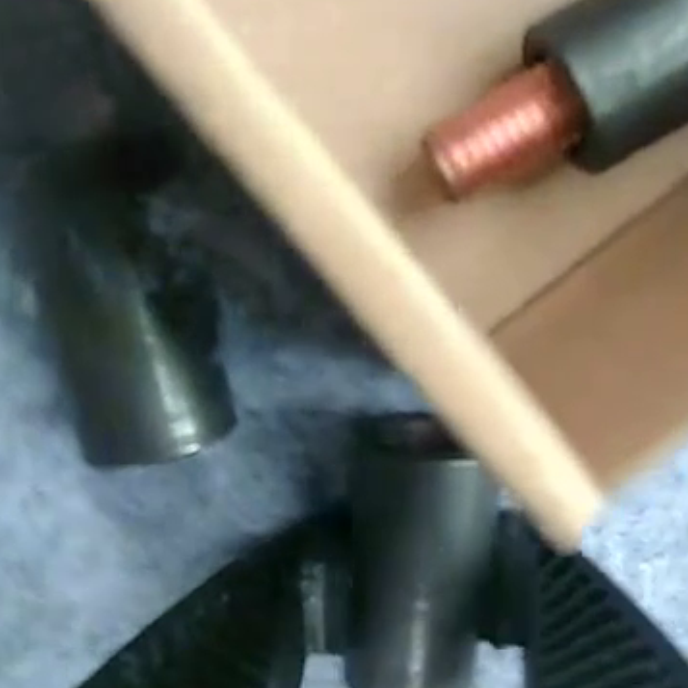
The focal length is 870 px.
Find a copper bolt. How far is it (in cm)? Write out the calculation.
Position in the image: (523, 126)
Edges: (436, 176), (576, 95)
Size in the image = √((576 - 436)² + (176 - 95)²) = 162 px
Real size ≈ 1.7 cm
Distance = focal length × real size / size in the image = 870 × 1.7 / 162 = 9.1 cm
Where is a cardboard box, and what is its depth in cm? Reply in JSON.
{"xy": [309, 35], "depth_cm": 9.8}
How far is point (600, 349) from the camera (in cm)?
8.6
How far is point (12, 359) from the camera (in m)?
0.106
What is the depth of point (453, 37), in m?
0.101
